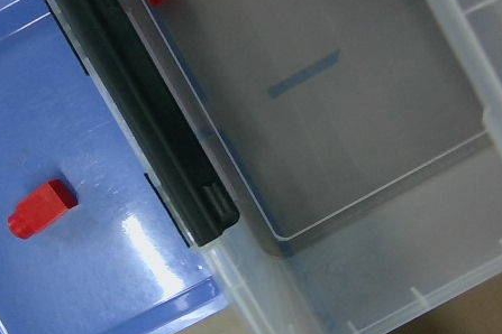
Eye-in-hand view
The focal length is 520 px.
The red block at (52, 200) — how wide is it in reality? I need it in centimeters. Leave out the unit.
3
